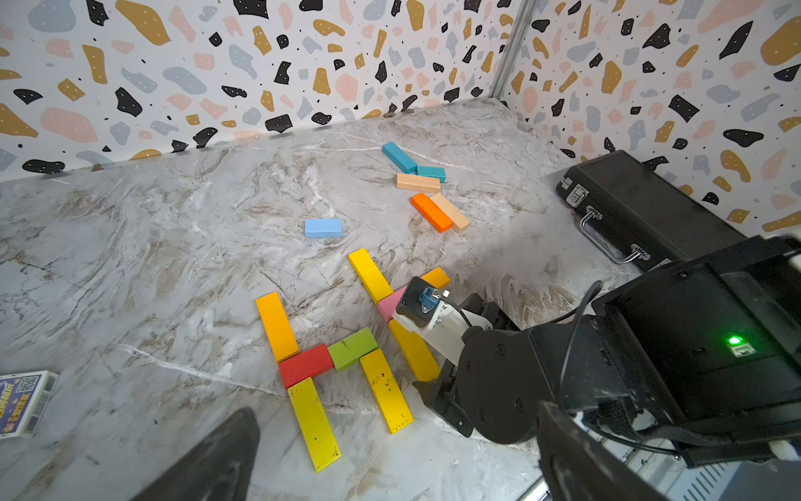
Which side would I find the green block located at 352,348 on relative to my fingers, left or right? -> The green block located at 352,348? left.
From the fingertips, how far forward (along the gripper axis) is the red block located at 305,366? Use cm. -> Roughly 19.0cm.
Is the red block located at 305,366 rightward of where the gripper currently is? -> No.
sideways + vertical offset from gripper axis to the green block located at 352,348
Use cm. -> Shift 5.6cm to the left and 17.0cm down.
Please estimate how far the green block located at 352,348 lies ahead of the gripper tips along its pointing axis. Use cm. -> The green block located at 352,348: 21.4cm.
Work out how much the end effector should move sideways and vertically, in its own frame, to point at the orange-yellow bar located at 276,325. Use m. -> It's 0.156m to the left and 0.149m down.
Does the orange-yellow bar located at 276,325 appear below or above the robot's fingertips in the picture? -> In the picture, the orange-yellow bar located at 276,325 is above the robot's fingertips.
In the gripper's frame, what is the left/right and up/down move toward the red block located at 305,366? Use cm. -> Go 11.0cm to the left and 17.5cm down.
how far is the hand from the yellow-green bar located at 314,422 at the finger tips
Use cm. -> That's about 26.4cm.
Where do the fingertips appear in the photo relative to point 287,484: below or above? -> The fingertips appear above point 287,484 in the photo.
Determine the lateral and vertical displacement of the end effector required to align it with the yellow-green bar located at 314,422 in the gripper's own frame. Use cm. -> It's 9.0cm to the left and 20.4cm down.
